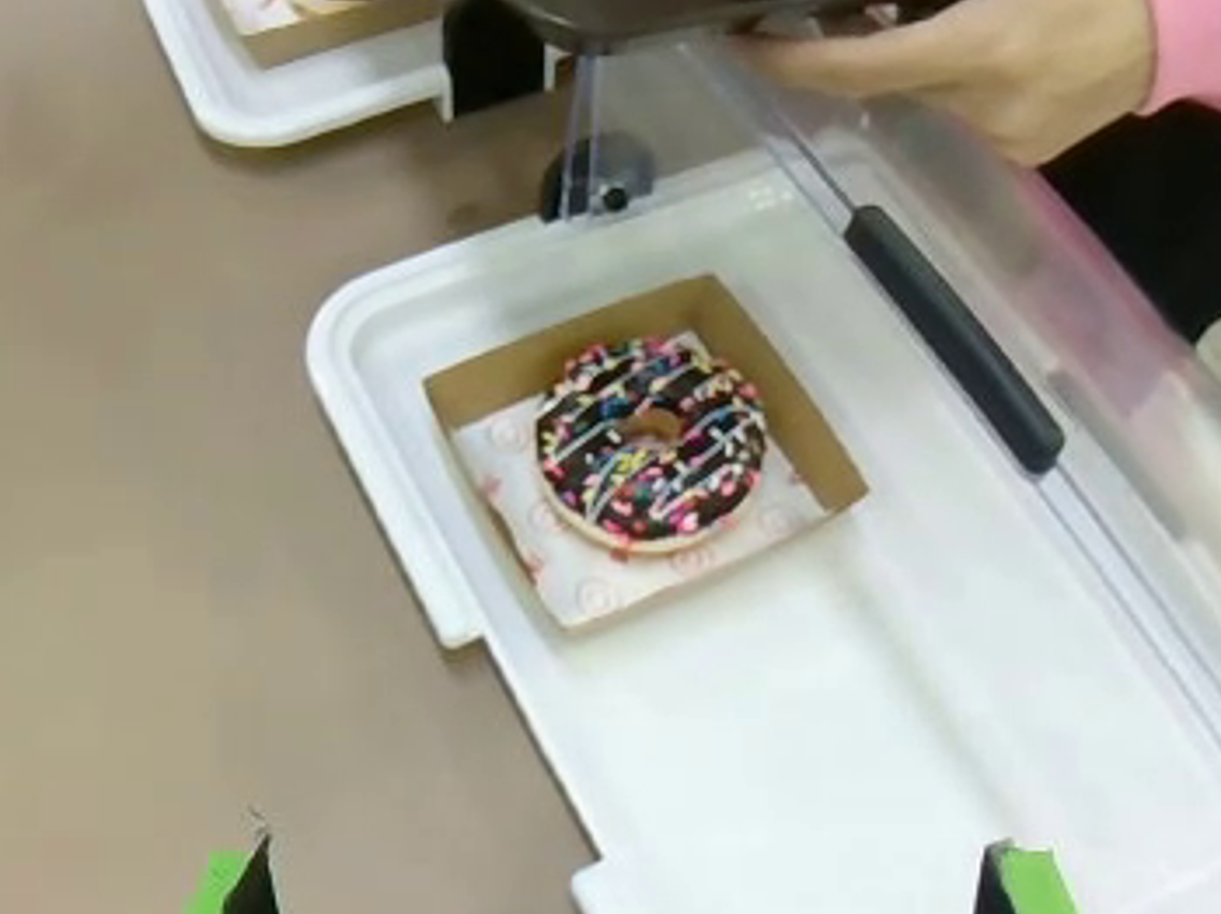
Tell me the distance from the viewpoint to the chocolate donut at <650, 430>. No need to be exact.
504 millimeters.
Do you know how wide the chocolate donut at <650, 430> is? No need to be exact.
92 millimeters.
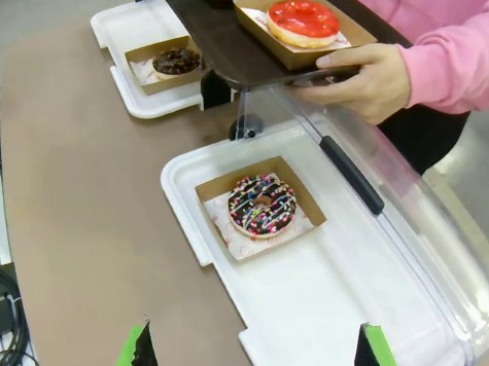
Tell me the distance from the viewpoint to the sprinkled chocolate donut at <262, 202>. No need to be exact.
504 millimeters.
Do you know how wide the sprinkled chocolate donut at <262, 202> is? No need to be exact.
91 millimeters.
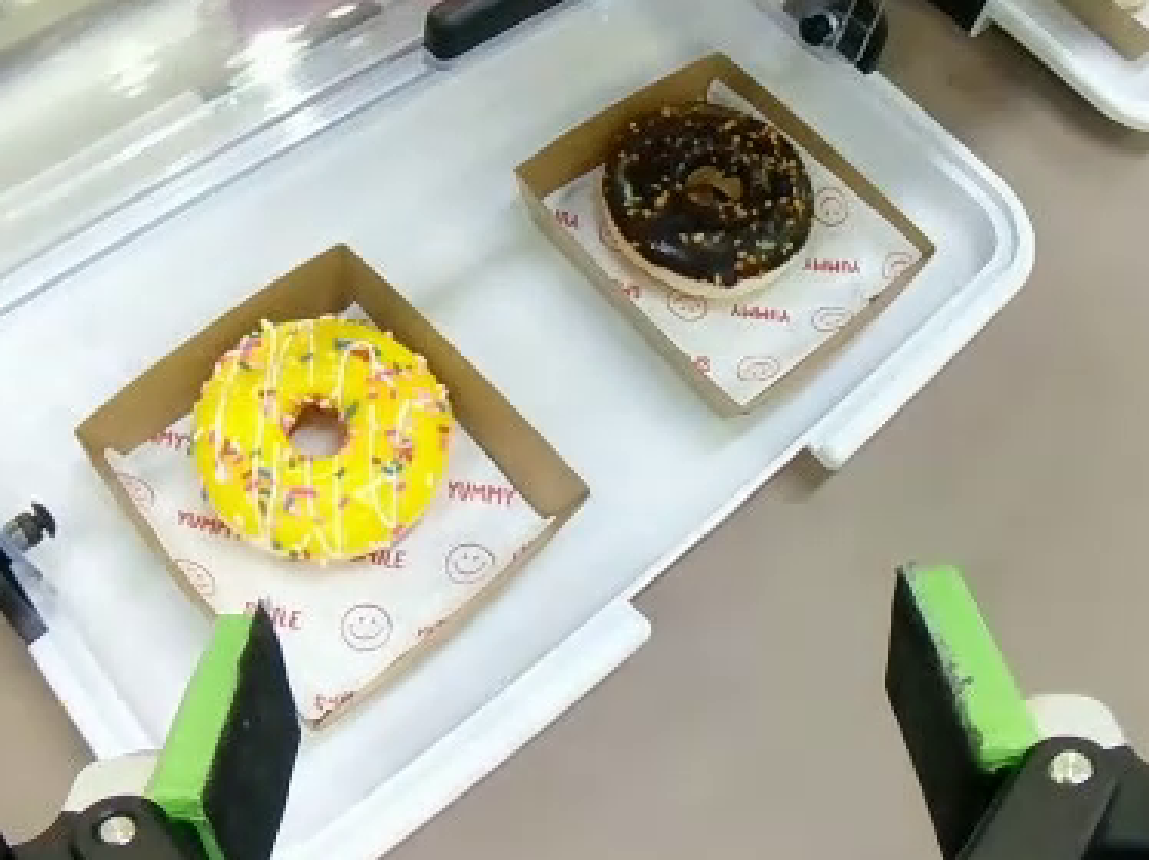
Tell me the distance from the viewpoint to the cardboard box at <582, 148>. No need to be exact.
486 millimeters.
Do you know how wide the yellow donut at <345, 505> is? No need to be exact.
93 millimeters.
